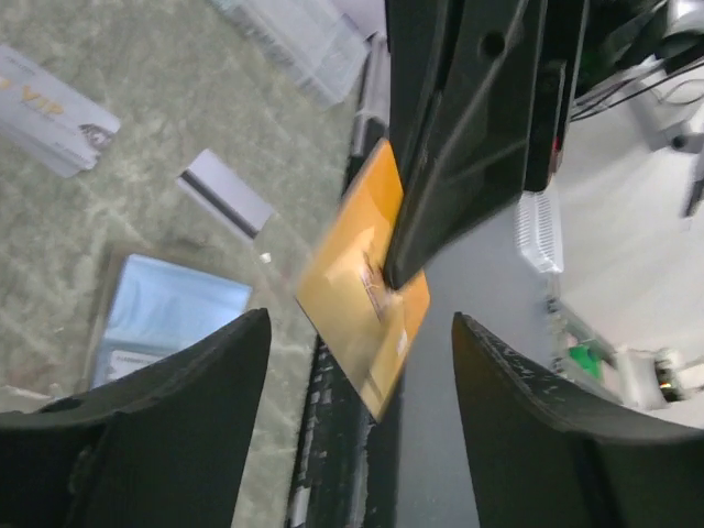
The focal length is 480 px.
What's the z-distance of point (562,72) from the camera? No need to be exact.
7 inches.

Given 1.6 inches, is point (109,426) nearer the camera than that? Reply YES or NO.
NO.

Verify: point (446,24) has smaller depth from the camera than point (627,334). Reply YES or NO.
YES.

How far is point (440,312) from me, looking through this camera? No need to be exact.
25 inches.

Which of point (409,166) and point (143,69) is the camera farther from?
Point (143,69).

